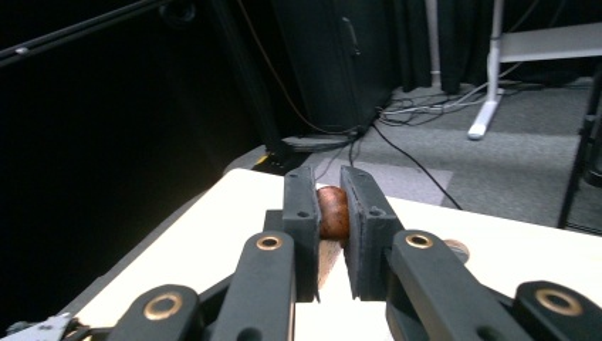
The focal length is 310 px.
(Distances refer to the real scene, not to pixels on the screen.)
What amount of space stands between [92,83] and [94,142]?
0.238 meters

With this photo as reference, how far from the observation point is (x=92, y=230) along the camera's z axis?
133.1 centimetres

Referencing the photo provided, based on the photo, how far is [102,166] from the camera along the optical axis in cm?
130.2

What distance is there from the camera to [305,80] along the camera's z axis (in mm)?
1683

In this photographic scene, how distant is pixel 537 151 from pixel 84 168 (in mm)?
1968

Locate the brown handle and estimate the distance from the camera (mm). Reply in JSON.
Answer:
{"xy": [331, 210], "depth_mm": 97}

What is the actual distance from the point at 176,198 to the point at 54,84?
0.713 meters

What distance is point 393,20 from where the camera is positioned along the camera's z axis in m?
1.904

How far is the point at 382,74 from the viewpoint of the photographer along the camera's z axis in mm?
1976

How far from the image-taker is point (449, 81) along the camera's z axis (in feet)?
6.295

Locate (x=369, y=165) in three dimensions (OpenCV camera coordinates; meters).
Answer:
(0.377, -0.026, 1.681)

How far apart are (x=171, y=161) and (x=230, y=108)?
0.440m

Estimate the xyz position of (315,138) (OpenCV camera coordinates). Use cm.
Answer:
(9.6, -19.8, 192.8)

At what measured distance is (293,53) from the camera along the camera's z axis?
5.252 feet

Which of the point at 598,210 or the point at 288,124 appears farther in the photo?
the point at 288,124

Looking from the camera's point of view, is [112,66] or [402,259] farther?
[112,66]

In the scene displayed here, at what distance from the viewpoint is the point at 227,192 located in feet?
2.370

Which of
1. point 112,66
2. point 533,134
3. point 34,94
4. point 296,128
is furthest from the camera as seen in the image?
point 296,128
